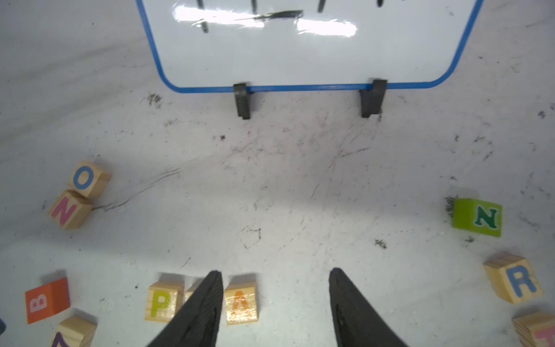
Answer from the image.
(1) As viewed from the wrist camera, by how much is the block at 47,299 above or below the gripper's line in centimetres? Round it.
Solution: down 11
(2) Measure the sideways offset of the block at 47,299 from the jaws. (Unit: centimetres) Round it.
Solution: left 23
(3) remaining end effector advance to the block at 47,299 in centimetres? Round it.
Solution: 6
